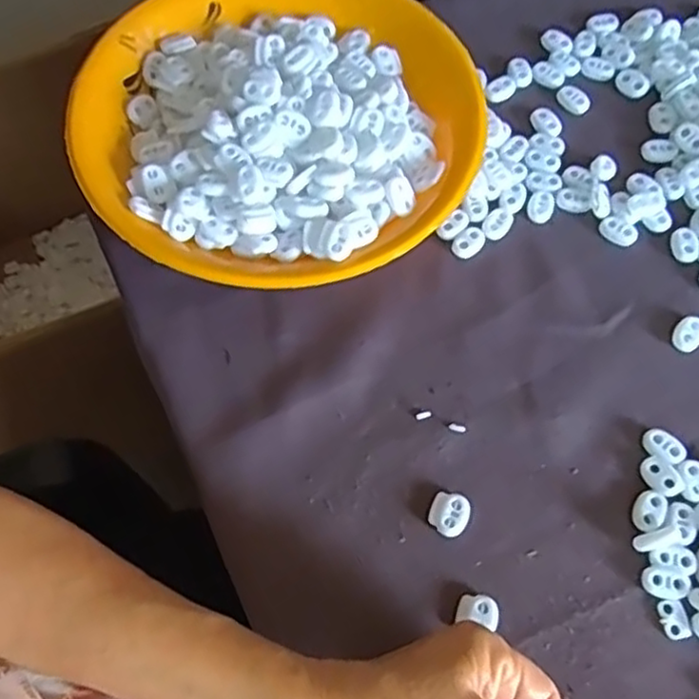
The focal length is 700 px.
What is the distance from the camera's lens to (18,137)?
35.24 inches

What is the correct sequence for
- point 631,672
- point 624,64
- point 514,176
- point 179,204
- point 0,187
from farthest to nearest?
point 0,187 → point 624,64 → point 514,176 → point 179,204 → point 631,672

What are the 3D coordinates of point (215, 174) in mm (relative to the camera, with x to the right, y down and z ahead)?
(-77, -99, 403)

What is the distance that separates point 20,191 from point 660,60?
815mm

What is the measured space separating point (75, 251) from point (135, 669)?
33.72 inches

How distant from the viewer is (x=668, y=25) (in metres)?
0.518

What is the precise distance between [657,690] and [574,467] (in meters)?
0.113

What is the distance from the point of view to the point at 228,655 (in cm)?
26.0

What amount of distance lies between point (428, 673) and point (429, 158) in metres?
0.299

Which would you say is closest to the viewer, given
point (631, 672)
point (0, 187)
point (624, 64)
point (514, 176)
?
point (631, 672)

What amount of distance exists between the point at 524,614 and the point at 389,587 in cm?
6.7

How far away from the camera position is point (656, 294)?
426mm

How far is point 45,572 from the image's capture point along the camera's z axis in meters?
0.276

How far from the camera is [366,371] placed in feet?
1.289

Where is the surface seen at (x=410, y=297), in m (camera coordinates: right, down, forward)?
(0.035, -0.030, 0.416)

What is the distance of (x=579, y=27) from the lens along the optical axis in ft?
1.725

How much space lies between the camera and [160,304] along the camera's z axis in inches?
16.18

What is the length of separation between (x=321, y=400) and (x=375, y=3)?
0.921 ft

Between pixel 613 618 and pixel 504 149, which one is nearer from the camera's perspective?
pixel 613 618

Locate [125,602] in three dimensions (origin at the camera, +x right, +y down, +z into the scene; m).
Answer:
(-0.091, 0.103, 0.271)

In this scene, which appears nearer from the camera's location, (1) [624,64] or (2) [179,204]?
(2) [179,204]

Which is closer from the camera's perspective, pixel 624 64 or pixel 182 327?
pixel 182 327

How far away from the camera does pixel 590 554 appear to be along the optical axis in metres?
0.353
